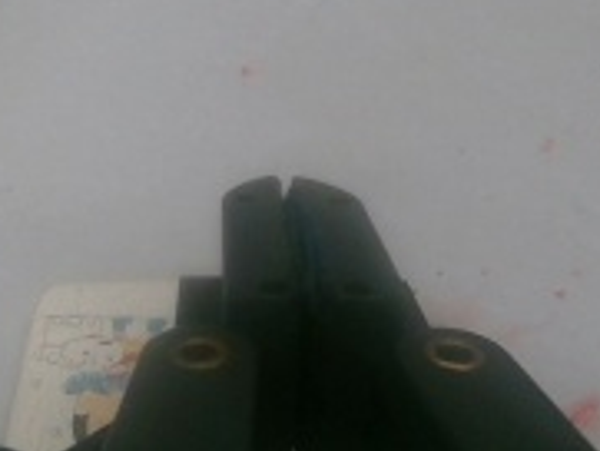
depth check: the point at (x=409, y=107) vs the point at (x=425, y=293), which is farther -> point at (x=409, y=107)
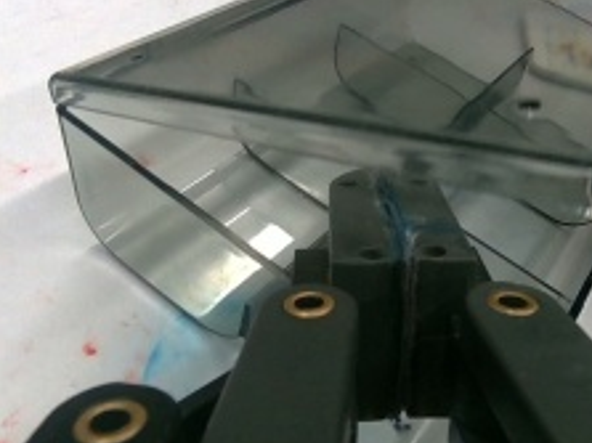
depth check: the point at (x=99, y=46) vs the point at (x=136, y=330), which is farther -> point at (x=99, y=46)
